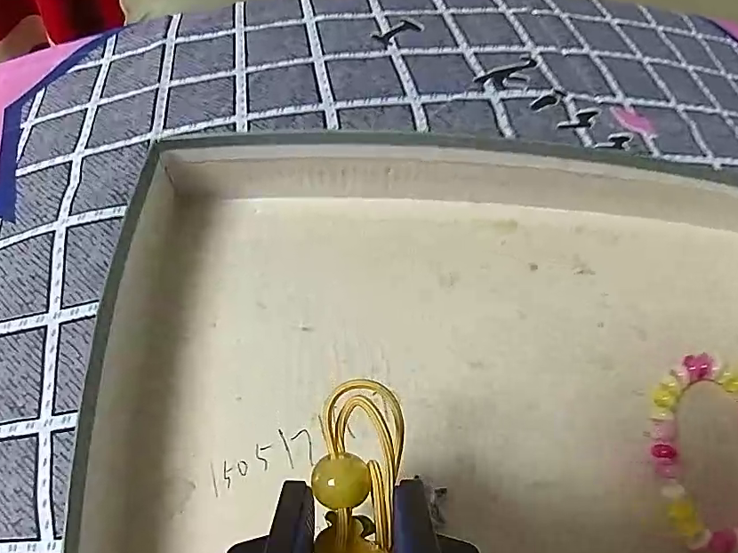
Let's figure out how wide the bead at column 340, row 476 is. 1.3cm
